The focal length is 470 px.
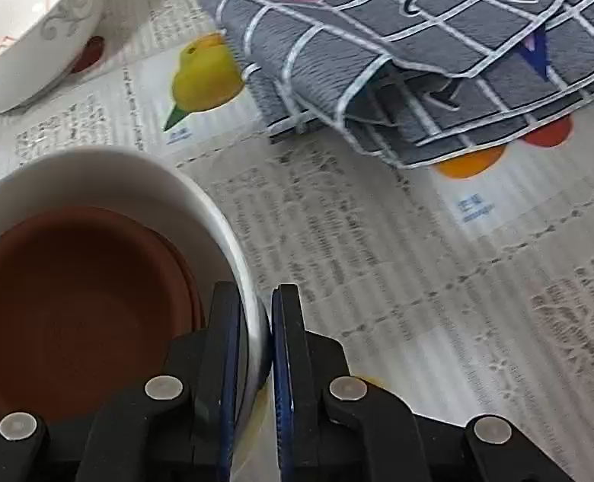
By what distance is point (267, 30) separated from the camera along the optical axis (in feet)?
0.674

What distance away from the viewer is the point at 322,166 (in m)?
0.231

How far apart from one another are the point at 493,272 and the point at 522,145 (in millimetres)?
69

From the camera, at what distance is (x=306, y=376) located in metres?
0.088

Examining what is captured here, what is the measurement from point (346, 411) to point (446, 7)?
23.0 cm

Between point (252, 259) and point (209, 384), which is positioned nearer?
point (209, 384)

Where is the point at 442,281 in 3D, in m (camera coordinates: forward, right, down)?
(0.193, 0.062, 0.018)

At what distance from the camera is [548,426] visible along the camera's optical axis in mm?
154

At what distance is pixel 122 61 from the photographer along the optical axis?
0.325m

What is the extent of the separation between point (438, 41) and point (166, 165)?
0.161 m

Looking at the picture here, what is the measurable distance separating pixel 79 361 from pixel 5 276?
35 millimetres

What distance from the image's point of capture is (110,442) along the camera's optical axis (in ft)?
0.214

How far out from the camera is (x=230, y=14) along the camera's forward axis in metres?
0.233

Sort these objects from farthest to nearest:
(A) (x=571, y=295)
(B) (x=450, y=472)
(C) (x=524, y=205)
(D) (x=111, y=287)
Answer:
(C) (x=524, y=205)
(A) (x=571, y=295)
(D) (x=111, y=287)
(B) (x=450, y=472)

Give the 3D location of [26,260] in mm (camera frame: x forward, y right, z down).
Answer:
(125, -81, 8)

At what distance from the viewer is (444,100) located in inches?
8.14

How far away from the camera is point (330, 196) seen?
0.223 m

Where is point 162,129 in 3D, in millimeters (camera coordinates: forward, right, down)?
(278, -84, -69)

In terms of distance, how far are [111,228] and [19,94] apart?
0.839ft

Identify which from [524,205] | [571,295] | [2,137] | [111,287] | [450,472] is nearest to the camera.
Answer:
[450,472]

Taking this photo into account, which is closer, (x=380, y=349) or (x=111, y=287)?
(x=111, y=287)

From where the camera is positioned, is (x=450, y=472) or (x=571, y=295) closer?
(x=450, y=472)

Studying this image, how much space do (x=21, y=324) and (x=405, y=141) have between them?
169 millimetres
